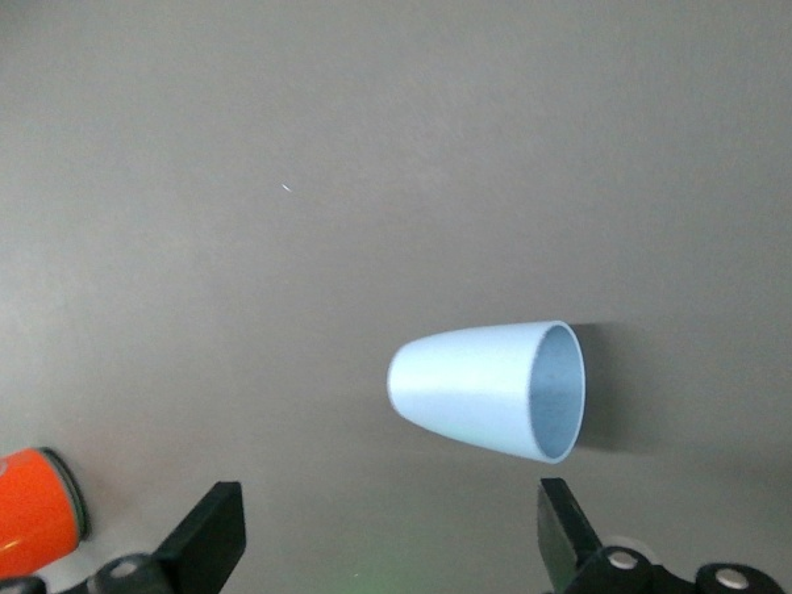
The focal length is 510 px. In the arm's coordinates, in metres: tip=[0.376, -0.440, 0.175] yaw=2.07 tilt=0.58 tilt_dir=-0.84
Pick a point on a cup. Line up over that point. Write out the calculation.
Cup: at (497, 388)
Spot straight below the gripper: (521, 405)
Error right in the picture ≈ -0.014 m
Error up in the picture ≈ 0.005 m
Picture right, in the arm's axes = (cos(yaw), sin(yaw)) = (cos(2.07), sin(2.07)) = (-0.479, 0.878)
Picture up, in the arm's axes = (-sin(yaw), cos(yaw)) = (-0.878, -0.479)
Move = error right × picture right + error up × picture up = -0.014 × (-0.479, 0.878) + 0.005 × (-0.878, -0.479) = (0.002, -0.015) m
New position = tip + move = (0.376, -0.440) + (0.002, -0.015) = (0.378, -0.455) m
Distance to move = √(0.002² + (-0.015)²) = 0.015 m
Already lined up (within 0.02 m)? 0.015 < 0.02, so yes
